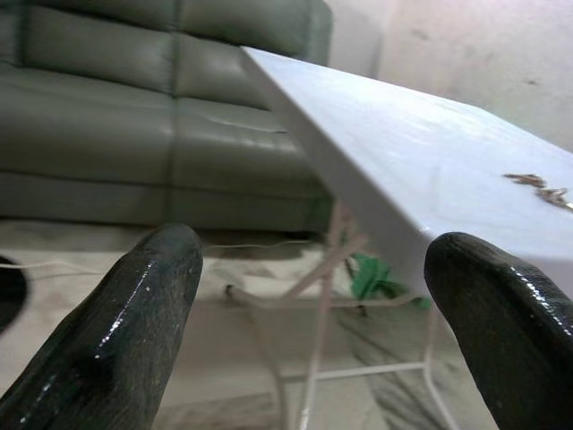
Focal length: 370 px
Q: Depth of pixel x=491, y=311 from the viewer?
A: 7.3 centimeters.
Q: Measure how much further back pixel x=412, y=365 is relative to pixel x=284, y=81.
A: 30.4 centimeters.
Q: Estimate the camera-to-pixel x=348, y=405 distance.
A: 90.4 centimeters.
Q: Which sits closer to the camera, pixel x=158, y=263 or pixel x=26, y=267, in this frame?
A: Pixel x=158, y=263.
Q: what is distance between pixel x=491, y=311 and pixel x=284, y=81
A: 57.8 centimeters.
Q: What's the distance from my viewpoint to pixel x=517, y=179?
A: 44.3 centimeters.
